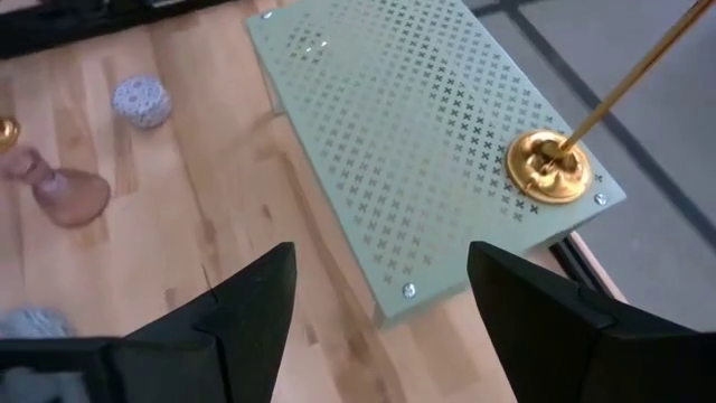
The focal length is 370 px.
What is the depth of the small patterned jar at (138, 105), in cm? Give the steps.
Actual span ≈ 5.5 cm
Endpoints: (127, 117), (160, 84)
Span in the image = √((160 − 127)² + (117 − 84)²) = 47 px
Depth = focal length × actual span / span in the image = 370 × 5.5 / 47 = 43.3 cm
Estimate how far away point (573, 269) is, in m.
0.386
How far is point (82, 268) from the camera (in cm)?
38.8
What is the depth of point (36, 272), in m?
0.385
